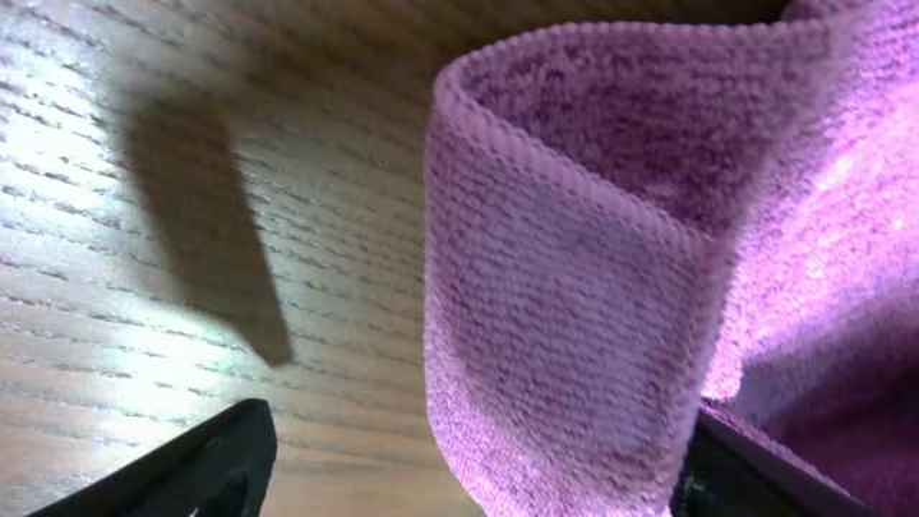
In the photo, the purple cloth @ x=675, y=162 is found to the right of the gripper.
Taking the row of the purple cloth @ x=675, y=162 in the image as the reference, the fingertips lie below it.
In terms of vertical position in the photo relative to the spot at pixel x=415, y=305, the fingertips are further down.
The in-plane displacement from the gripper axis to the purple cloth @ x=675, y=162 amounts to 4.2 centimetres right and 5.0 centimetres up.
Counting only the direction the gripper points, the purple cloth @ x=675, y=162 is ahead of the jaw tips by 1.8 centimetres.
